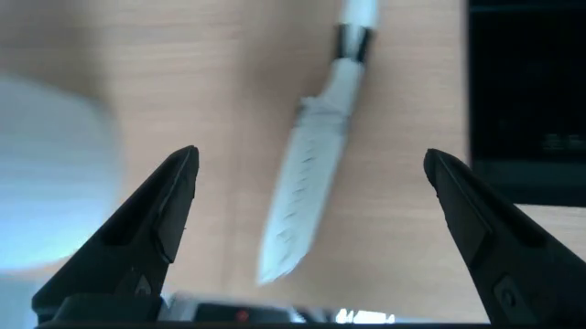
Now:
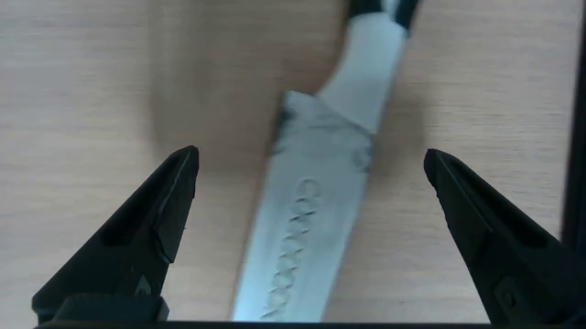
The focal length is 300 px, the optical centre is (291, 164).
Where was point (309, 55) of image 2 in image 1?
[317, 85]
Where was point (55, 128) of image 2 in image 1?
[196, 119]
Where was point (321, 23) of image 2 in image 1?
[324, 71]
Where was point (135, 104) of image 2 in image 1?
[233, 109]
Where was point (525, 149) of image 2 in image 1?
[434, 132]
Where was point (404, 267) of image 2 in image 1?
[365, 194]
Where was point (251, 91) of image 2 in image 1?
[288, 103]
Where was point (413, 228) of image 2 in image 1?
[370, 172]
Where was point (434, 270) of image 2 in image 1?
[383, 197]
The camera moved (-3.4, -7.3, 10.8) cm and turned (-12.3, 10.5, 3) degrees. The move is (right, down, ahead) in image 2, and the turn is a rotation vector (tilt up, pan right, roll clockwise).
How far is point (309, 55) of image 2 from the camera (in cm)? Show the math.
In image 1: (317, 85)
Lens distortion: small
Without the rotation = (317, 85) rotated by (12.3, -10.5, -3) degrees = (255, 10)
Shift in x = 255 - 309 = -54 px
Pixels from centre = 255 - 291 = -36 px
Depth = (focal length * move right - pixels from centre * move ahead) / shift = (300 * (-3.4) - (-36) * 10.8) / (-54) = (-1020 - (-388.8)) / (-54) = -631.2 / (-54) = 11.7 cm
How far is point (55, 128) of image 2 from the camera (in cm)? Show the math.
In image 1: (196, 119)
Lens distortion: small
Without the rotation = (196, 119) rotated by (12.3, -10.5, -3) degrees = (118, 50)
Shift in y = 50 - 128 = -78 px
Pixels from centre = 50 - 164 = -114 px
Depth = (focal length * move down - pixels from centre * move ahead) / shift = (300 * (-7.3) - (-114) * 10.8) / (-78) = (-2190 - (-1231.2)) / (-78) = -958.8 / (-78) = 12.3 cm
